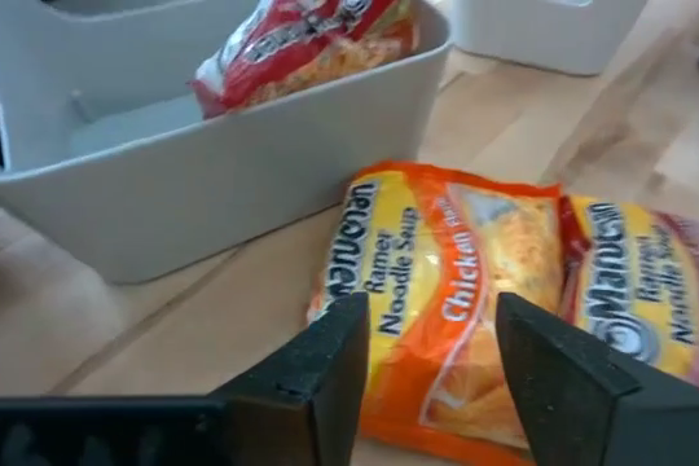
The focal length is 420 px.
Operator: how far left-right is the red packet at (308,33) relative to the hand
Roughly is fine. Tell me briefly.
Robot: Estimate: 0.05 m to the left.
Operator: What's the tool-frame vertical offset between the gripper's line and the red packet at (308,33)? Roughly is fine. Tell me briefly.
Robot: Should be 0.08 m up.
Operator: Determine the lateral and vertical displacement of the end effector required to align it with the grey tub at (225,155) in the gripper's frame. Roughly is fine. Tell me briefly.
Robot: About 0.07 m to the left and 0.03 m up.
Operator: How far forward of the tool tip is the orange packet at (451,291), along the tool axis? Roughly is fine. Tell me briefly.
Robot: Something like 0.05 m.
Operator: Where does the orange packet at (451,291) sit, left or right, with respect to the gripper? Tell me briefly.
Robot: Easy: right.
